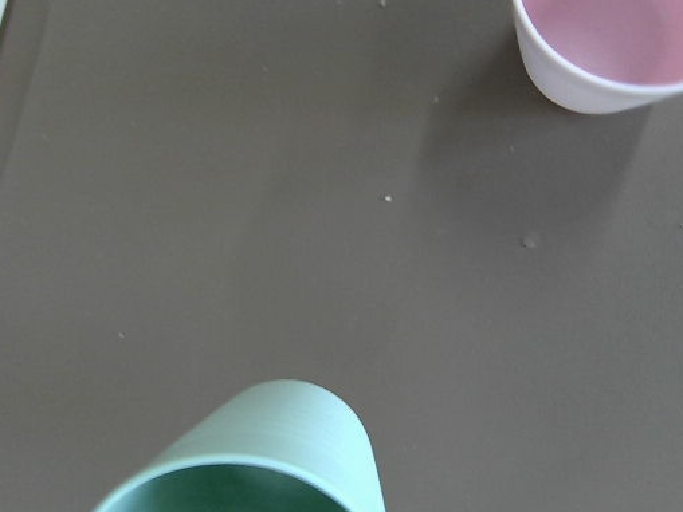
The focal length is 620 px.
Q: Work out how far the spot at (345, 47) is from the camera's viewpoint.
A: Approximately 26.8 centimeters.
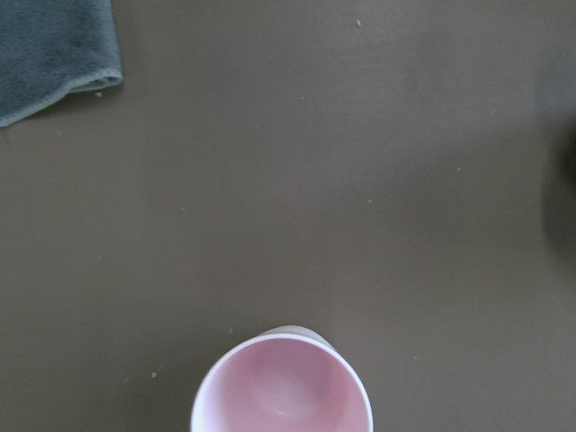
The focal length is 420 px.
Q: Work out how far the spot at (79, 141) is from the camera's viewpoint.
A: Approximately 27.9 centimeters.
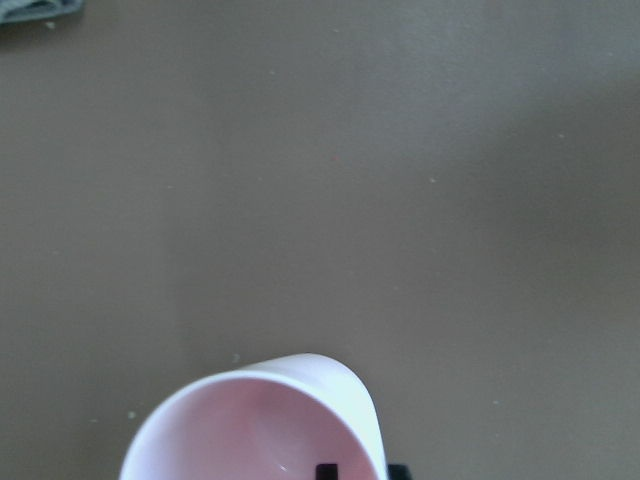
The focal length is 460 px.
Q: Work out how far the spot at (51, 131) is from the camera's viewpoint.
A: Approximately 22.0 centimeters.
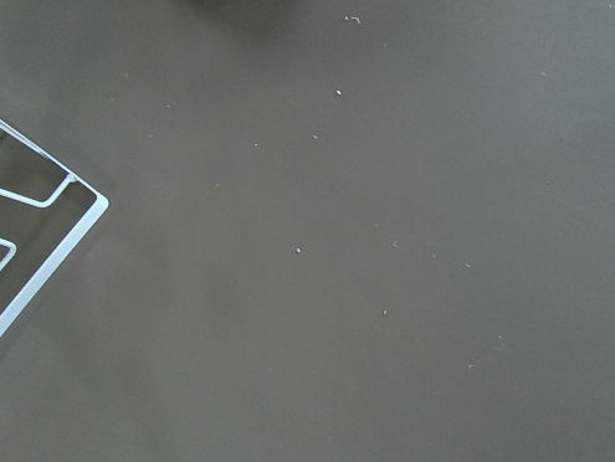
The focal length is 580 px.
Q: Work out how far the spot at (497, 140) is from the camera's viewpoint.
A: Approximately 37.0 centimeters.
